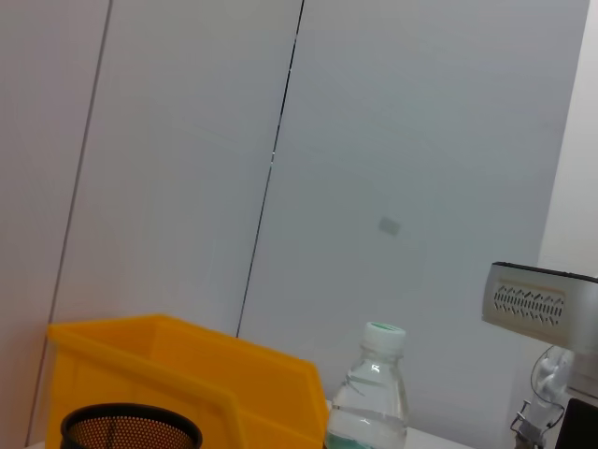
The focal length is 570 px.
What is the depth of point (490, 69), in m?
0.79
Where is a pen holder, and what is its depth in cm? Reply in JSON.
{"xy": [132, 433], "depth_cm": 37.6}
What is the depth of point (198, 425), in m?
0.40
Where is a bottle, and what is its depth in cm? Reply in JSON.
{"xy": [369, 394], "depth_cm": 41.8}
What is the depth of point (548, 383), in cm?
179.4
